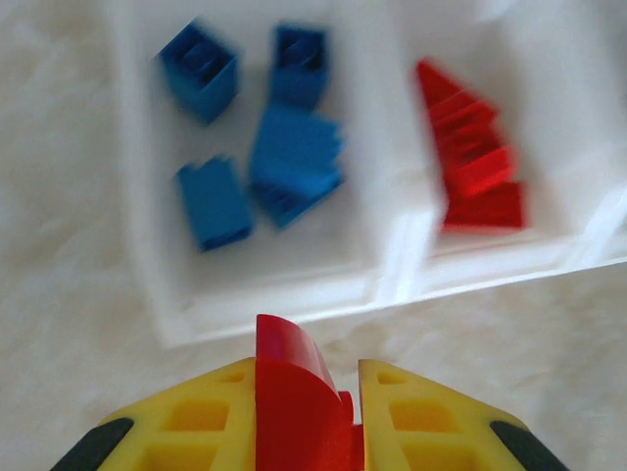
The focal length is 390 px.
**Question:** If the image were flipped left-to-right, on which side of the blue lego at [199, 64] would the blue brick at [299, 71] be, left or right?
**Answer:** left

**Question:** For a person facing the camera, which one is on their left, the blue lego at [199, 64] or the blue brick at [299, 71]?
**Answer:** the blue brick

